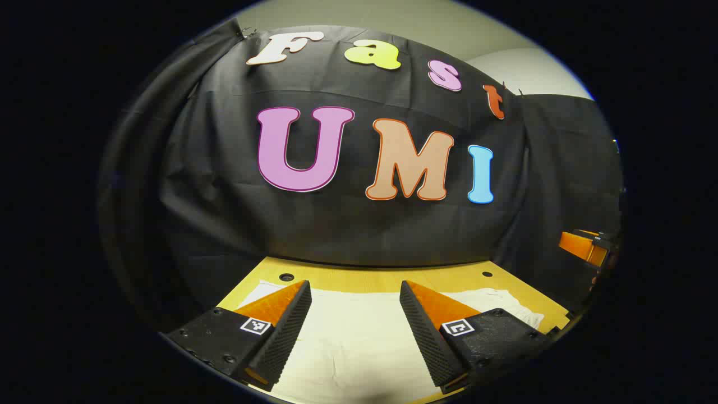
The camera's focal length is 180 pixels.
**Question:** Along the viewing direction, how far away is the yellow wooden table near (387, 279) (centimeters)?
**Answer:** 61.0 centimeters.

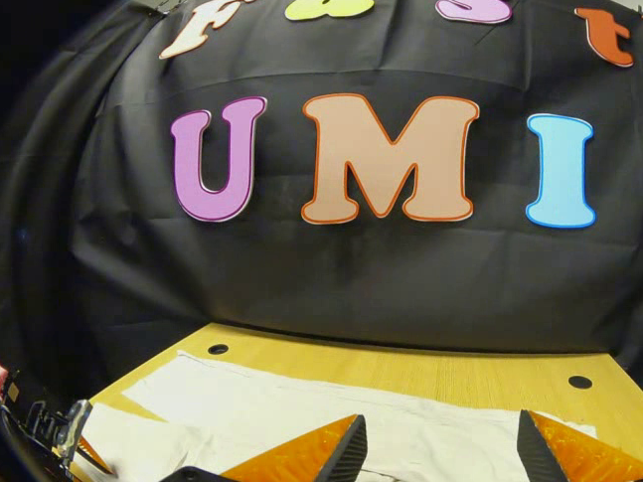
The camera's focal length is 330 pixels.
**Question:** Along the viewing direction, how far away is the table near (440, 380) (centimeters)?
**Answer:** 52.5 centimeters.

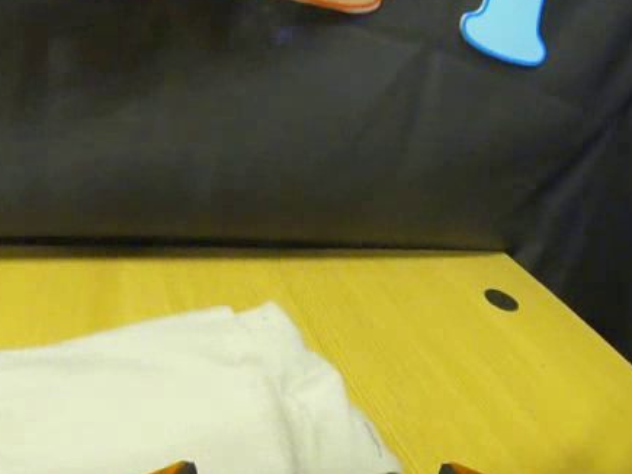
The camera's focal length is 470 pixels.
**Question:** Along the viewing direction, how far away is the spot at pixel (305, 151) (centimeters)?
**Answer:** 40.0 centimeters.

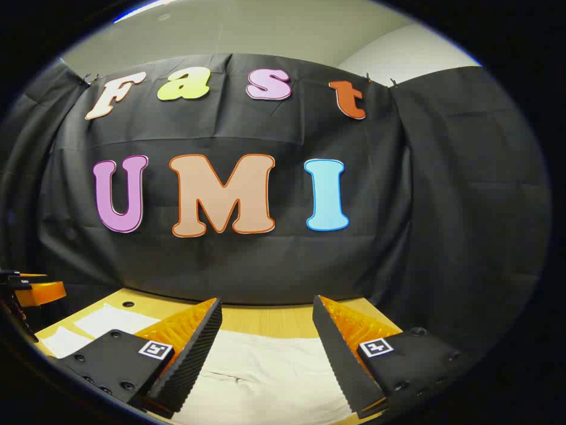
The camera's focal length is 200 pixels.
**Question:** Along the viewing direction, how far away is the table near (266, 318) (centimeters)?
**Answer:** 56.5 centimeters.

